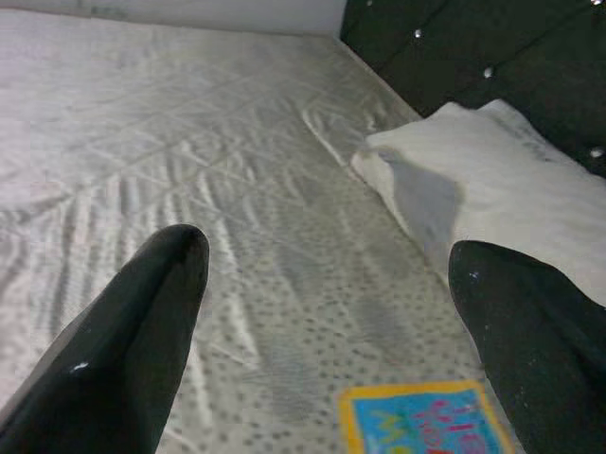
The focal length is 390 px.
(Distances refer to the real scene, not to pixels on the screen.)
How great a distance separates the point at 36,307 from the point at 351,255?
40.3cm

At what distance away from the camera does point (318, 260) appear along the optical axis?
1.838 feet

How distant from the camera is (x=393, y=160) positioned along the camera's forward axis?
0.64 meters

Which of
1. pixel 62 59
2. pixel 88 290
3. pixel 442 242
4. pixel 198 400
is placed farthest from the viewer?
pixel 62 59

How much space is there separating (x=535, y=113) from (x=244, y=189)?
54.9 cm

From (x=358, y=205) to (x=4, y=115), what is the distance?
0.64 metres

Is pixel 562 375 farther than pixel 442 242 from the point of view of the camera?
No

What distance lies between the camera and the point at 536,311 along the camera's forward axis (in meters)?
0.07

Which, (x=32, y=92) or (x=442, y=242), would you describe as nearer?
(x=442, y=242)

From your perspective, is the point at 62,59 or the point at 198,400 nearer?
the point at 198,400

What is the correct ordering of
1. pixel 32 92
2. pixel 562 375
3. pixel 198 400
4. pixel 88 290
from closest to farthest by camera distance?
pixel 562 375 → pixel 198 400 → pixel 88 290 → pixel 32 92

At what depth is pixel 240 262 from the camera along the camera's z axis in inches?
20.72

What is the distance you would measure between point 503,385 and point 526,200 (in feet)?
1.62

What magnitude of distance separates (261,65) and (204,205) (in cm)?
59.2

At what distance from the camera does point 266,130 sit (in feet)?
2.61

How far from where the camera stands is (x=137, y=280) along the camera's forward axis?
7.1 cm

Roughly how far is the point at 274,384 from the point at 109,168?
43.5cm

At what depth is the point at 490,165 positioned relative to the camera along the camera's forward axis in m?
0.55

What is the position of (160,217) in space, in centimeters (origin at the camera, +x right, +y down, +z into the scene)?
(-21.4, -1.3, 56.0)

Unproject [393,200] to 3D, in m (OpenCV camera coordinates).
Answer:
(0.143, -0.043, 0.641)

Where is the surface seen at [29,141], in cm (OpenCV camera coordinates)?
(-45.5, -13.9, 62.9)

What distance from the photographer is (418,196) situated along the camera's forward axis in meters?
0.59

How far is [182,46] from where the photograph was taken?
1027 mm
